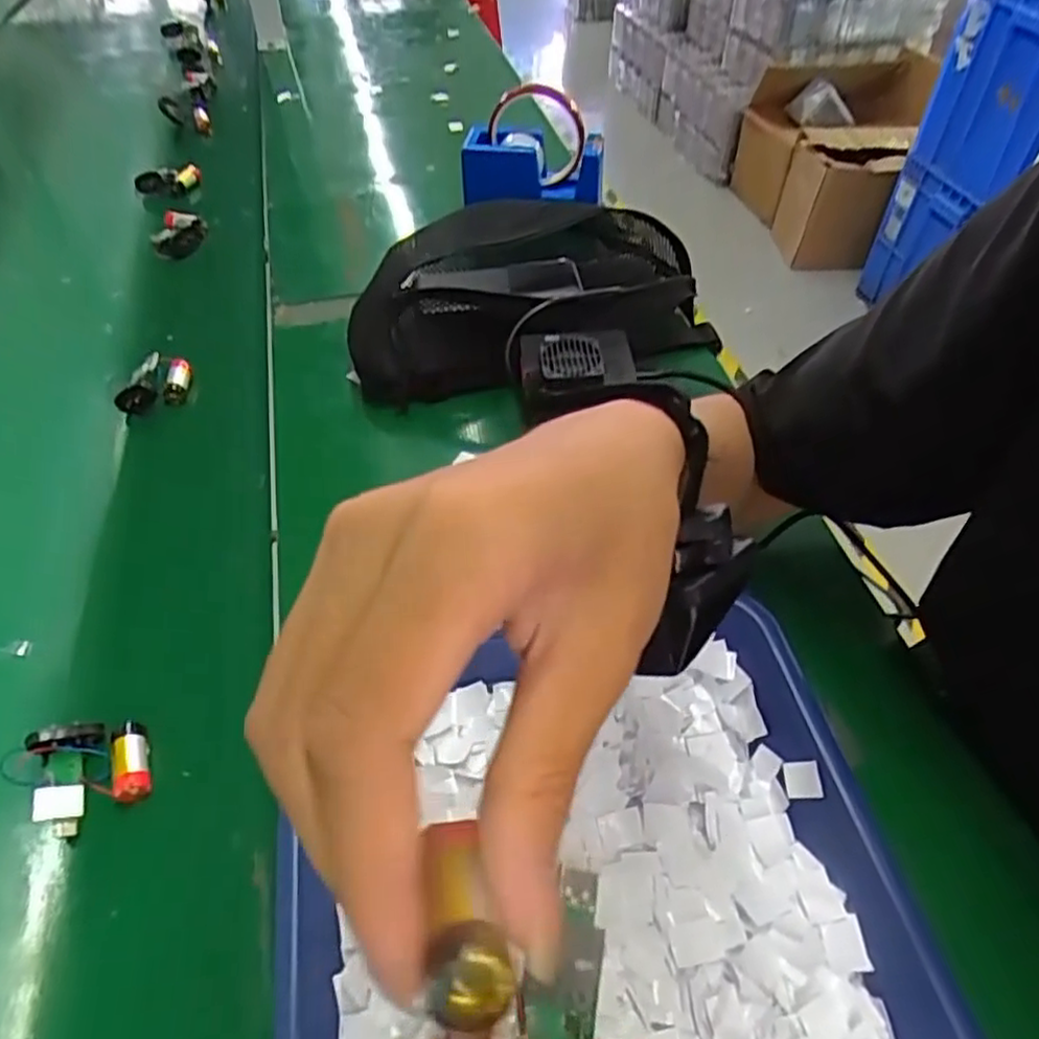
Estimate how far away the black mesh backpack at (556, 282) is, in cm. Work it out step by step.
Edge pixels: (348, 321), (690, 260)
Real size ≈ 27.9 cm
Size in pixels = √((690 − 348)² + (321 − 260)²) = 347 px
Focal length ≈ 710 px
Distance = focal length × real size ÷ size in pixels = 710 × 27.9 ÷ 347 = 57.1 cm
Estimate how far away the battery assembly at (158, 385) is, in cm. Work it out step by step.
Edge pixels: (115, 395), (189, 394)
Real size ≈ 5.6 cm
Size in pixels = √((189 − 115)² + (395 − 394)²) = 74 px
Distance = focal length × real size ÷ size in pixels = 710 × 5.6 ÷ 74 = 53.7 cm
